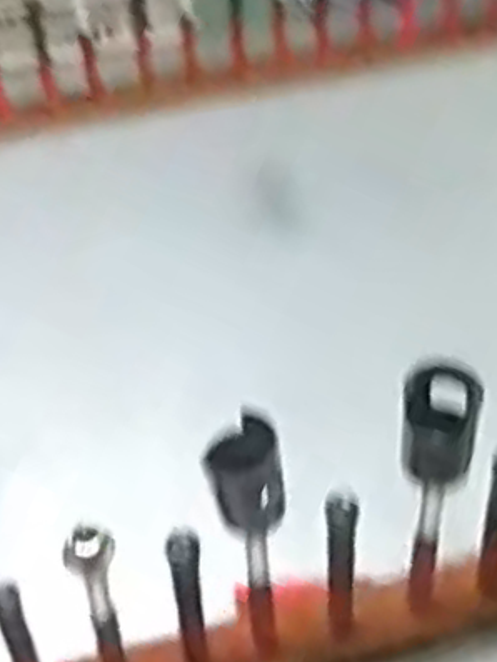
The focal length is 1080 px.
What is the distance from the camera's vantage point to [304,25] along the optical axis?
1217 millimetres

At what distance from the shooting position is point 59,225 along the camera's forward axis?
1.070 meters

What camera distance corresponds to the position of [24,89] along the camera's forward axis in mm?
1225

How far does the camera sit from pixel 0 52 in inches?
47.46

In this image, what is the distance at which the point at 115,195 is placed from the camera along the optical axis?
1069 mm

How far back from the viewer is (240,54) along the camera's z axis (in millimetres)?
1218

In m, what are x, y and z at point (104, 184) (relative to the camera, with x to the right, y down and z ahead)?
(-0.146, -0.149, 1.077)

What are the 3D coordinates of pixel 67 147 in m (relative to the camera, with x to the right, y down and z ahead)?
(-0.190, -0.193, 1.111)

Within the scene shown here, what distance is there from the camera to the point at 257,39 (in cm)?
120.3

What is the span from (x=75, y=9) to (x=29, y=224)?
0.262m

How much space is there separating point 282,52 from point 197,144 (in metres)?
0.217

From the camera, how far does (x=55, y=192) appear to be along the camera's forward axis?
1.088 metres

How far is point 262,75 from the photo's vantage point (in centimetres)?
123.2

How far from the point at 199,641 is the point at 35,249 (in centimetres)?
48.4

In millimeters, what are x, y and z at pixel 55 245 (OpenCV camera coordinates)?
(-191, -85, 1060)
